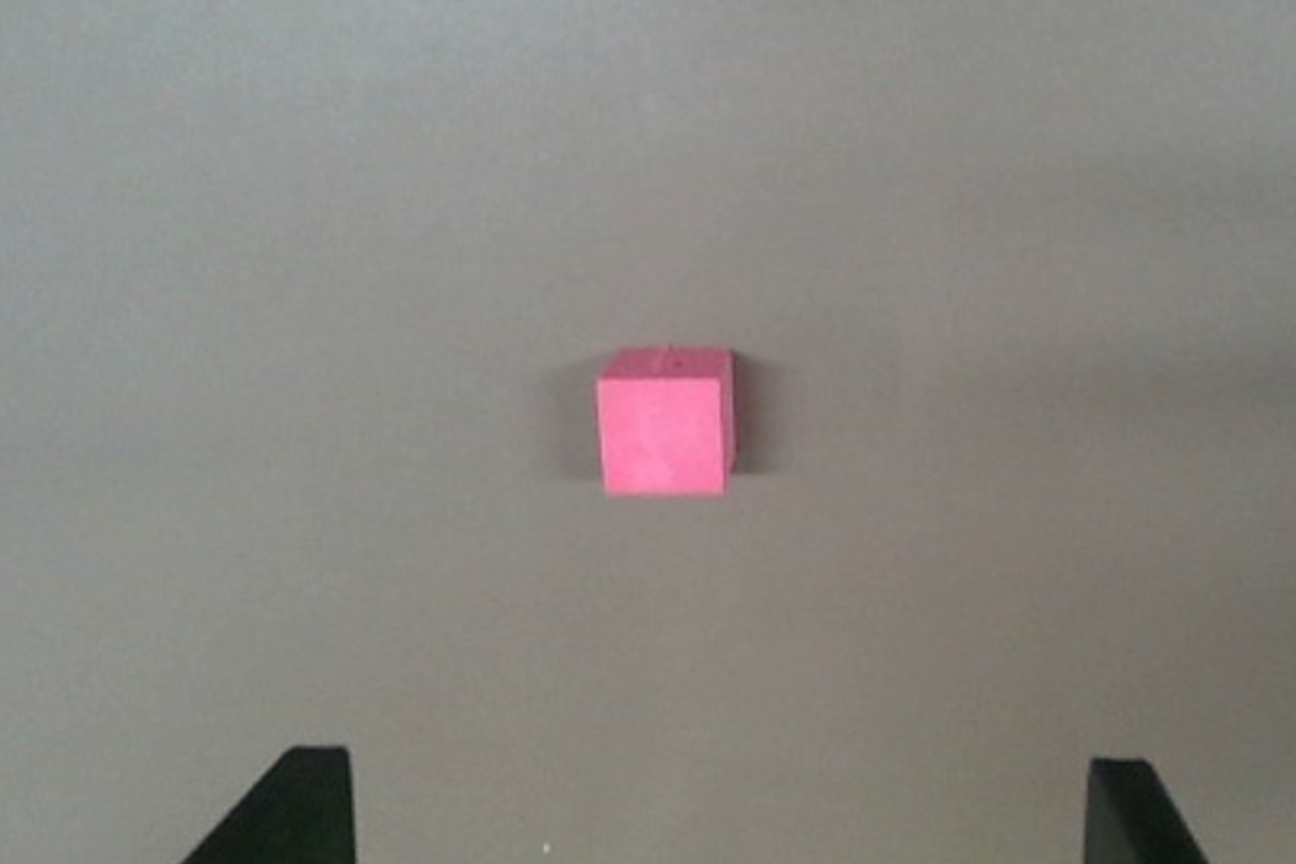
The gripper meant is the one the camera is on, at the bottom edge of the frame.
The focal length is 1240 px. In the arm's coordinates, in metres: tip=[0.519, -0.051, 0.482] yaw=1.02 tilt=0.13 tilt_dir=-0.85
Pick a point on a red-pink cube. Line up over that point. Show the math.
Red-pink cube: pixel (667, 395)
Going straight down, the gripper lands at: (815, 282)
Error right in the picture ≈ -0.071 m
Error up in the picture ≈ -0.046 m
Picture right, in the arm's axes = (cos(yaw), sin(yaw)) = (cos(1.02), sin(1.02)) = (0.523, 0.852)
Picture up, in the arm's axes = (-sin(yaw), cos(yaw)) = (-0.852, 0.523)
Move = error right × picture right + error up × picture up = -0.071 × (0.523, 0.852) + (-0.046) × (-0.852, 0.523) = (0.002, -0.085) m
Target = tip + move = (0.519, -0.051) + (0.002, -0.085) = (0.521, -0.136) m
Length of the move = √(0.002² + (-0.085)²) = 0.085 m
Lined up before the move (within 0.02 m)? 0.085 ≥ 0.02, so no
